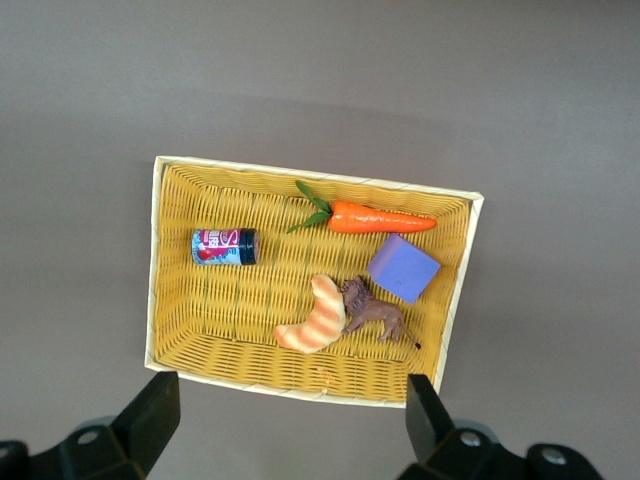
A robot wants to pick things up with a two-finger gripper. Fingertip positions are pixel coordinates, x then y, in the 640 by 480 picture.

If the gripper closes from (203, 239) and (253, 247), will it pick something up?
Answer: No

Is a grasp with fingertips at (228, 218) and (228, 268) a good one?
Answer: Yes

